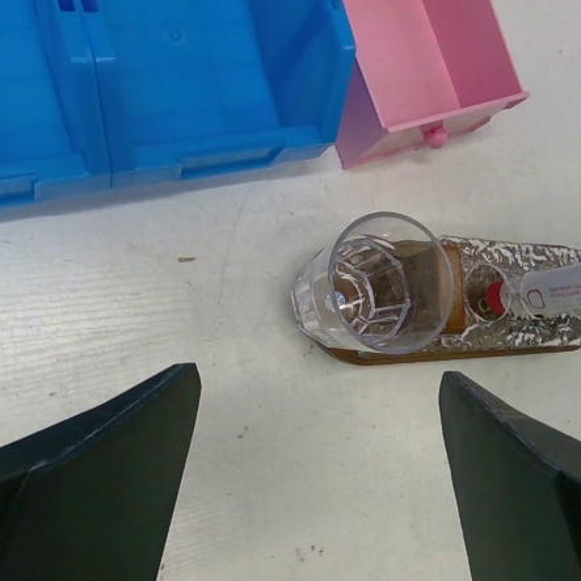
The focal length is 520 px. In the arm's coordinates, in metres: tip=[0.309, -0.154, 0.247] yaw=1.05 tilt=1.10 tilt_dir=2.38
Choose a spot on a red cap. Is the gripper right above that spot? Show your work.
Red cap: at (493, 297)
Going straight down, the gripper lands at: (186, 392)
Offset right in the picture ≈ 0.188 m
Offset up in the picture ≈ 0.068 m
Picture right, in the arm's axes = (cos(yaw), sin(yaw)) = (cos(1.05), sin(1.05)) = (0.498, 0.867)
Picture up, in the arm's axes = (-sin(yaw), cos(yaw)) = (-0.867, 0.498)
Move = offset right × picture right + offset up × picture up = 0.188 × (0.498, 0.867) + 0.068 × (-0.867, 0.498) = (0.035, 0.197) m
Goal = tip + move = (0.309, -0.154) + (0.035, 0.197) = (0.344, 0.043) m
Distance to move = √(0.035² + 0.197²) = 0.200 m
Lined up (within 0.02 m)? 0.200 ≥ 0.02, so no
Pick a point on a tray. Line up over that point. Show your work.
Tray: at (429, 59)
Going straight down, the gripper lands at: (186, 392)
Offset right in the picture ≈ 0.197 m
Offset up in the picture ≈ 0.306 m
Picture right, in the arm's axes = (cos(yaw), sin(yaw)) = (cos(1.05), sin(1.05)) = (0.498, 0.867)
Picture up, in the arm's axes = (-sin(yaw), cos(yaw)) = (-0.867, 0.498)
Move = offset right × picture right + offset up × picture up = 0.197 × (0.498, 0.867) + 0.306 × (-0.867, 0.498) = (-0.167, 0.323) m
Goal = tip + move = (0.309, -0.154) + (-0.167, 0.323) = (0.142, 0.169) m
Distance to move = √((-0.167)² + 0.323²) = 0.364 m
Already lined up (within 0.02 m)? 0.364 ≥ 0.02, so no
